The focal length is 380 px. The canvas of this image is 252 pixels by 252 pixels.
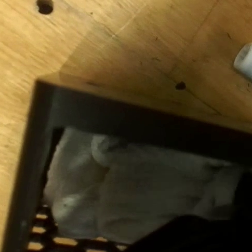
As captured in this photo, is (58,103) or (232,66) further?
(232,66)

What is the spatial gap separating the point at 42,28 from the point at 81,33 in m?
0.021

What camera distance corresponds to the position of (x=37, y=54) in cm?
22.8

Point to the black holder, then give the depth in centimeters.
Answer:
[183, 135], 10.6 centimeters

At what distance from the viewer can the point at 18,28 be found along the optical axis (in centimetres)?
22.5

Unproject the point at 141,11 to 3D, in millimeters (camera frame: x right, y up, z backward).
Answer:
(10, 68, -231)

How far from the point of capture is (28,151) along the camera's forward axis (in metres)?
0.102

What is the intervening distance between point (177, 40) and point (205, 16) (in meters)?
0.023

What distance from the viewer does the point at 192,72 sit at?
24.0 cm

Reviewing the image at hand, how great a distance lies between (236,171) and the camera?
168mm

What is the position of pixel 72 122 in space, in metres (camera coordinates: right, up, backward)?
(-0.014, 0.001, -0.101)

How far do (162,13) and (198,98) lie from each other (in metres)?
0.057

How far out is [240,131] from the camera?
0.109 m

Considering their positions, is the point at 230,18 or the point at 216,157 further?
the point at 230,18

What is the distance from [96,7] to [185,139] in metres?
0.145

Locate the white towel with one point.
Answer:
(152, 187)

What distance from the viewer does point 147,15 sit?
0.232 m

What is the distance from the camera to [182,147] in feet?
0.350

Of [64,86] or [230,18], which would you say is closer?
[64,86]
